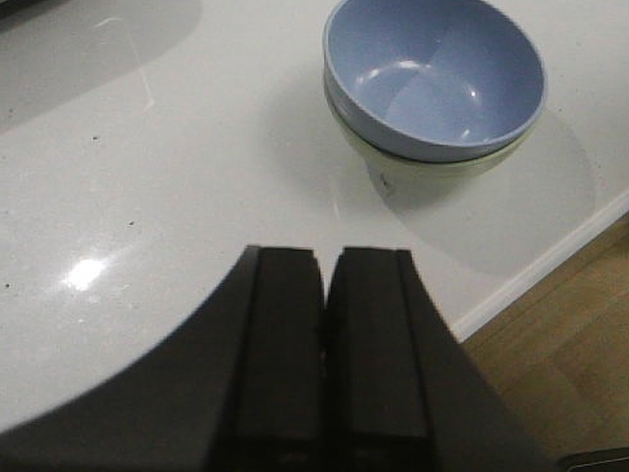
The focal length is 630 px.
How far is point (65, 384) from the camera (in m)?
0.349
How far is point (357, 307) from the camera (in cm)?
9.6
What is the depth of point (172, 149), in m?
0.434
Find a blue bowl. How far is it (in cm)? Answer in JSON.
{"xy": [435, 78], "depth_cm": 43.6}
